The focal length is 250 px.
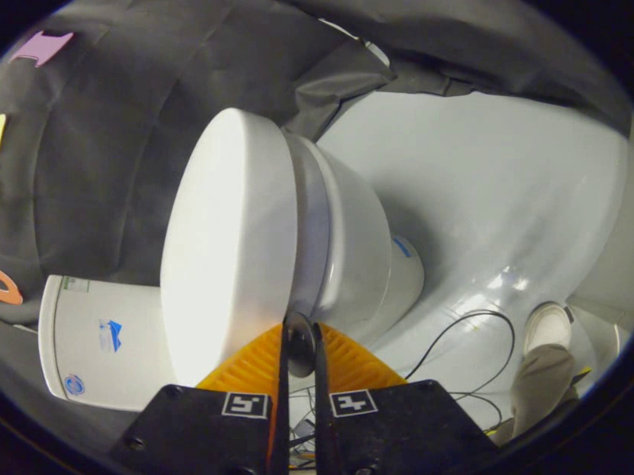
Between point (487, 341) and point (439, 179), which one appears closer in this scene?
point (487, 341)

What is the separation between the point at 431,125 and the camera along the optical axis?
53.6cm

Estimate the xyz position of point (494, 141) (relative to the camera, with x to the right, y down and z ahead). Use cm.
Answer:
(41.3, -24.4, 40.8)

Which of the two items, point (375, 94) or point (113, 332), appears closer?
point (113, 332)

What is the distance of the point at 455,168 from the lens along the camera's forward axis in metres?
0.483

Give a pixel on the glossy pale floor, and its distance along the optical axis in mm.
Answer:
(493, 179), 413 mm

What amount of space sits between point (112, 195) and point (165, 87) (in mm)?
480

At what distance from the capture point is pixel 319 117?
2.642ft

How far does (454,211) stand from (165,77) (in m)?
0.945

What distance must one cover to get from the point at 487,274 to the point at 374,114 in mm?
627

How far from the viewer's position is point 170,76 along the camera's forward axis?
51.1 cm

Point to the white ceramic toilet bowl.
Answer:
(359, 245)

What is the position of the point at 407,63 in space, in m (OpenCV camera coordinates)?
(0.271, -0.557, 0.482)

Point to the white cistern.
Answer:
(99, 341)

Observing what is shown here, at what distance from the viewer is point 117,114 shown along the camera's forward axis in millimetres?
482

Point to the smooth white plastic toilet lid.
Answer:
(229, 245)

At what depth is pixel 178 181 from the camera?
800 millimetres

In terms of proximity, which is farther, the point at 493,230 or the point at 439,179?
the point at 439,179

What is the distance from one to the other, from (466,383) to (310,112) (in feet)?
3.464

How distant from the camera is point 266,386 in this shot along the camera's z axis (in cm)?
8.2

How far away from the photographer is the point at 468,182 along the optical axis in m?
0.458
